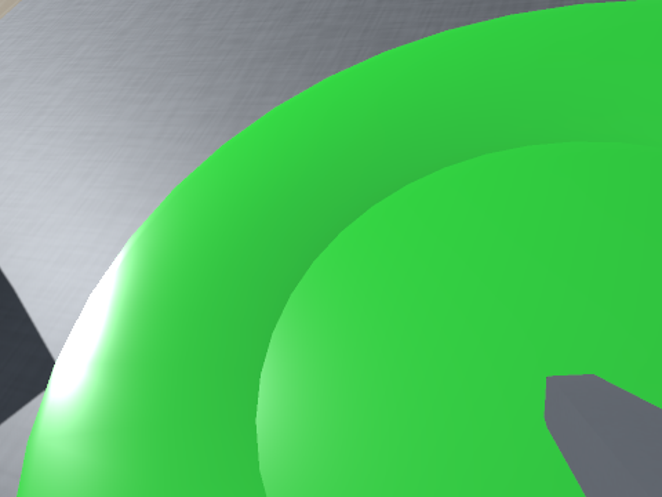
What's the z-distance of the plate at column 446, row 269 from the camera? [meters]
Answer: Approximately 0.155 metres.
distance point column 357, row 171 and the plate at column 446, row 269
[meters]
Answer: About 0.043 metres.
How far does point column 357, row 171 lie from the point of view of this shot? [meters]
Answer: That's 0.181 metres.
